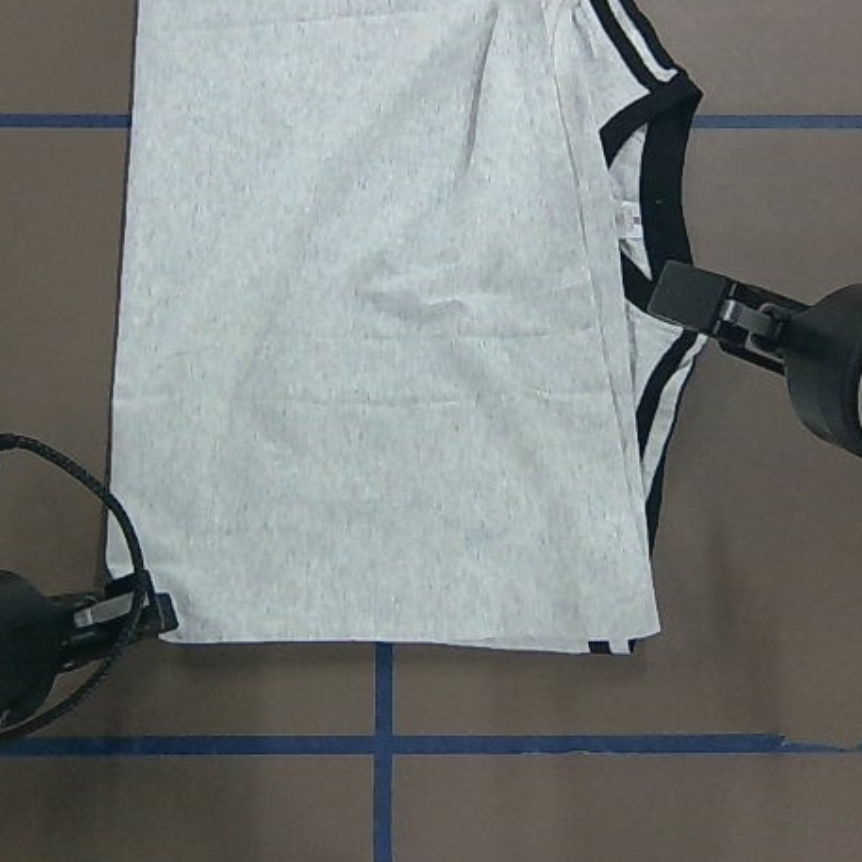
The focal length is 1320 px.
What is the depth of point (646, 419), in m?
0.82
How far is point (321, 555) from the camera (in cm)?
78.3
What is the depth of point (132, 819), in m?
0.74
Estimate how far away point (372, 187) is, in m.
0.87
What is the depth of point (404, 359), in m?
0.83
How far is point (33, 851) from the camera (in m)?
0.73
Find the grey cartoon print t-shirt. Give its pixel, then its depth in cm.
(395, 376), 82.7 cm
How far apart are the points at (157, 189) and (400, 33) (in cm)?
19.9
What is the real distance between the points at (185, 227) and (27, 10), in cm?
20.9
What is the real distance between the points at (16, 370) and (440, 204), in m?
0.29
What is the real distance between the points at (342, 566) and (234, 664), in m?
0.08
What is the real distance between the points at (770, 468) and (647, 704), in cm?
16.3
